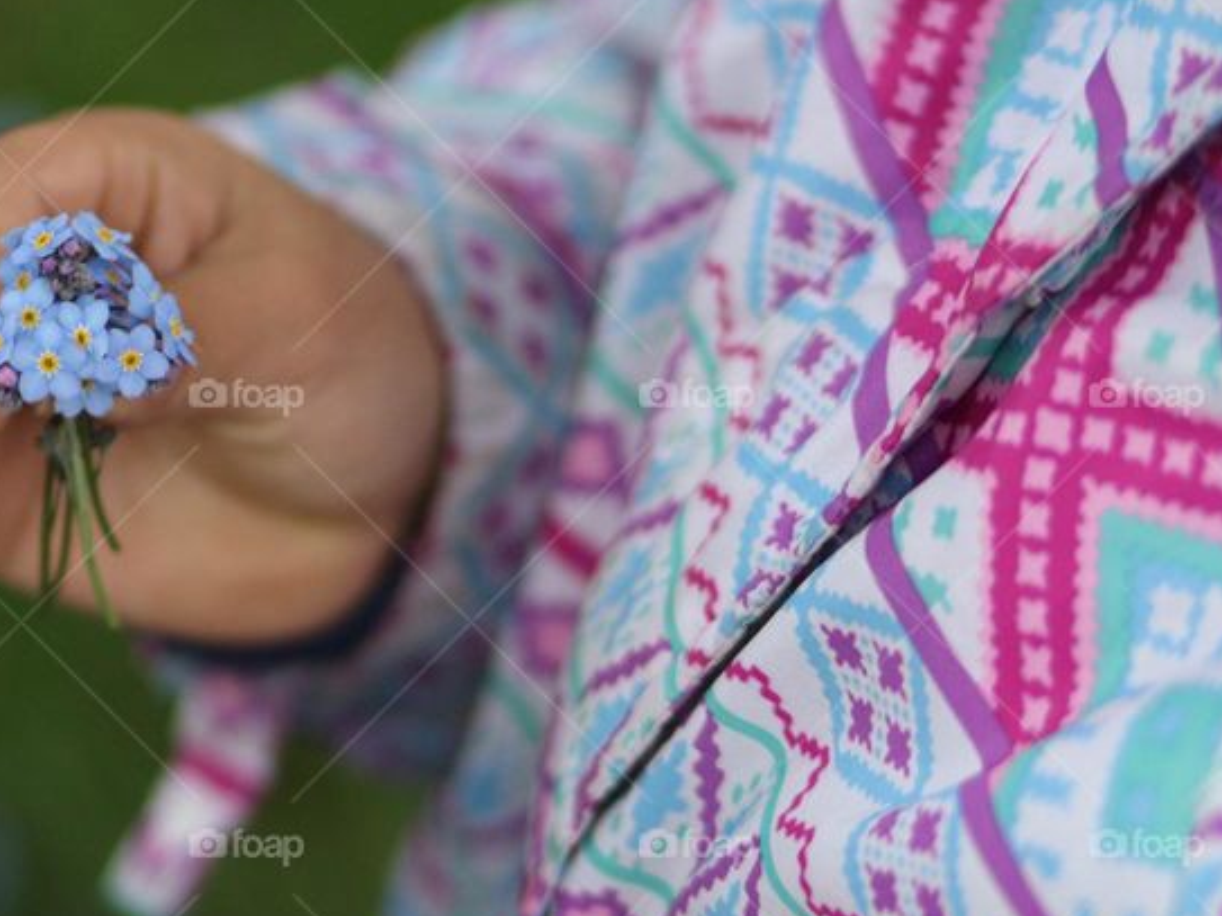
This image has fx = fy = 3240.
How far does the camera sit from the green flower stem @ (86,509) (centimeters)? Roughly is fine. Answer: 40 centimeters
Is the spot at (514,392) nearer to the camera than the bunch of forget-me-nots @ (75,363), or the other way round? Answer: the bunch of forget-me-nots @ (75,363)
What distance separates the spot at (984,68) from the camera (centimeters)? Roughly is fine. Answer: 38 centimeters
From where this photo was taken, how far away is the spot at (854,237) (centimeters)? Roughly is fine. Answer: 38 centimeters
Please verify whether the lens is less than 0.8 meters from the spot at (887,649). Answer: yes
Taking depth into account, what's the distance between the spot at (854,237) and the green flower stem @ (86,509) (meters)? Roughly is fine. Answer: 0.10 meters
